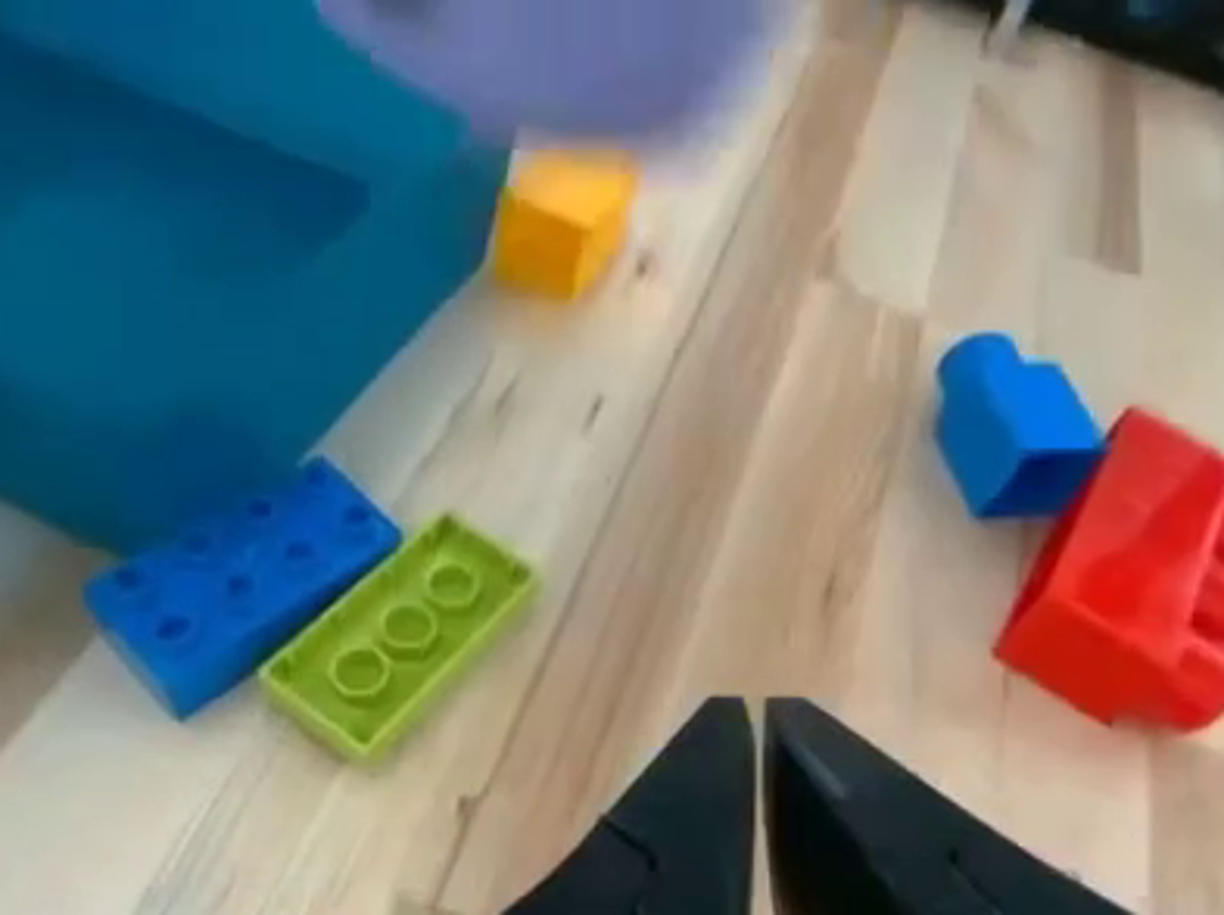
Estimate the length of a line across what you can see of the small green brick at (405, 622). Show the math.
Real size: about 6.6 cm
Endpoints: (305, 730), (484, 539)
Size in pixels = sqrt((484 - 305)^2 + (730 - 539)^2) = 262 px
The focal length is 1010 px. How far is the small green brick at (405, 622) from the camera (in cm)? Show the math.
Depth = focal length * real size / size in pixels = 1010 * 6.6 / 262 = 25.4 cm
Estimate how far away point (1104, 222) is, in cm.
44.5
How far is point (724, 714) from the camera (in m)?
0.102
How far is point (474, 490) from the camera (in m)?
0.284
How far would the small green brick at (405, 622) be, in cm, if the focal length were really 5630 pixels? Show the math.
Depth = focal length * real size / size in pixels = 5630 * 6.6 / 262 = 141.8 cm
